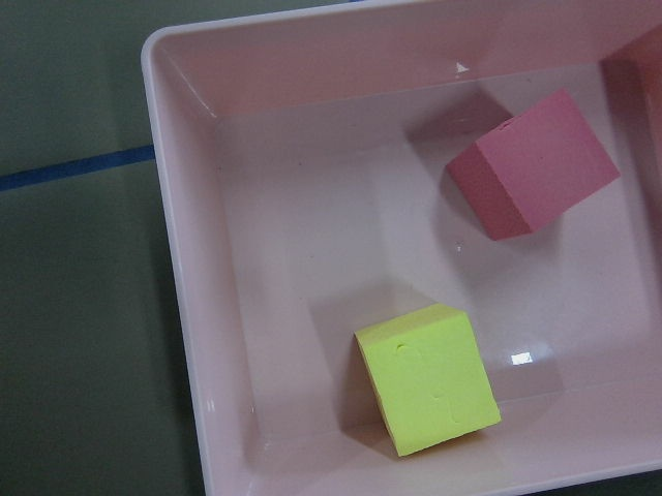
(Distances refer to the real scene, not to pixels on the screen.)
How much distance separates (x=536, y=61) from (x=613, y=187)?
103 millimetres

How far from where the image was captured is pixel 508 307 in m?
0.327

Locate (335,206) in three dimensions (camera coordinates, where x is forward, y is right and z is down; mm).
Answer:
(326, 3, -30)

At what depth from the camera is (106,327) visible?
0.320 m

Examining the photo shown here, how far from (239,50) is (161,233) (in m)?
0.136

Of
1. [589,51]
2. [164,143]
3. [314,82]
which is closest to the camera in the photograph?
[164,143]

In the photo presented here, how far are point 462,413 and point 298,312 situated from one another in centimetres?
12.0

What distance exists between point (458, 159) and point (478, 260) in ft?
0.235

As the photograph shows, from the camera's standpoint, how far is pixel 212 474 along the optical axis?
218 millimetres

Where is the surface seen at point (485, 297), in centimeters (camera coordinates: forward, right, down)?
(32.7, 10.5, 3.1)

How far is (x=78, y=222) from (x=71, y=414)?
0.127 m

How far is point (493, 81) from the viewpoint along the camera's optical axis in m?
0.335

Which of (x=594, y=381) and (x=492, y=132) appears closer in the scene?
(x=492, y=132)

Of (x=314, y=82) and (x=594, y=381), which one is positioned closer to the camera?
(x=314, y=82)

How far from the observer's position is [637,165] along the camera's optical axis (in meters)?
0.335

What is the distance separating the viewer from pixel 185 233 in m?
0.237

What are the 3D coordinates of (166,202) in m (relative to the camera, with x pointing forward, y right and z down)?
(0.226, -0.078, -0.023)

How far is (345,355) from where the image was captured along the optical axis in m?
0.322

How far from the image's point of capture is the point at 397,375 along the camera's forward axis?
0.266 m

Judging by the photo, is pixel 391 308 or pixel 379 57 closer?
pixel 379 57

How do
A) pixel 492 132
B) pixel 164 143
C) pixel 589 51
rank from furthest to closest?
1. pixel 589 51
2. pixel 492 132
3. pixel 164 143

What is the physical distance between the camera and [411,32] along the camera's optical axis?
260 millimetres

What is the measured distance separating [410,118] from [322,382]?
7.46 inches
